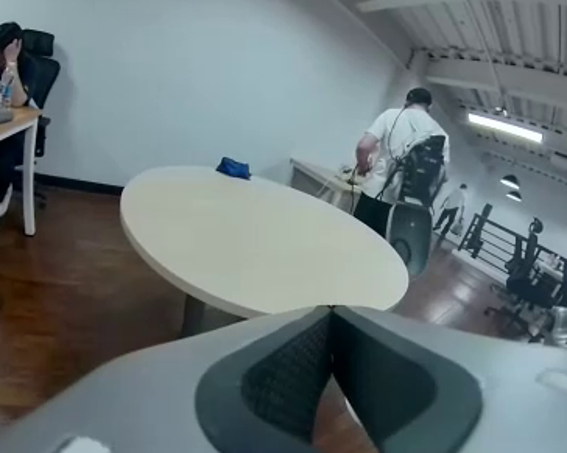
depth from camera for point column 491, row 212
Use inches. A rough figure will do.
129 inches
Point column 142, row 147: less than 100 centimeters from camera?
no
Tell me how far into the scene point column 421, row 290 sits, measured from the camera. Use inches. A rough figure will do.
82 inches
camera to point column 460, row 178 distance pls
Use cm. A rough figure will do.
356 centimeters
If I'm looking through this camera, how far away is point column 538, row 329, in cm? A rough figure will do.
163 centimeters
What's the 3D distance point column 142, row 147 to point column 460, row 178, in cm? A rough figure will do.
482 centimeters
